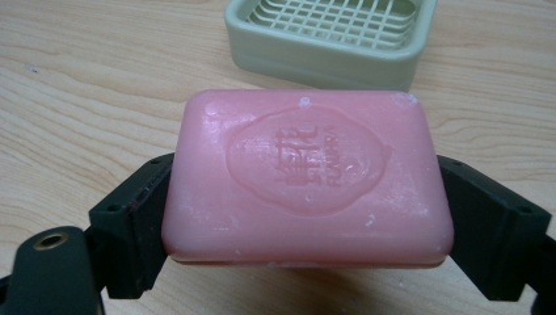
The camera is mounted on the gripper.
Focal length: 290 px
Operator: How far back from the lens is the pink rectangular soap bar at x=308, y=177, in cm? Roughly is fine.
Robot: 7 centimetres
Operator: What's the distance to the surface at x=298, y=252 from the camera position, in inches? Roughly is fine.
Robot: 3 inches
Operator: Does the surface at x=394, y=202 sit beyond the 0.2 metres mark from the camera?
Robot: no
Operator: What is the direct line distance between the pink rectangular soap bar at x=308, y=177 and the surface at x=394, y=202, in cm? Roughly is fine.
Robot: 2 centimetres
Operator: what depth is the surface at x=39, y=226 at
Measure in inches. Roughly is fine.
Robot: 6 inches
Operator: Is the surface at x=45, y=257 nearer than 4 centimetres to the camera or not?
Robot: no
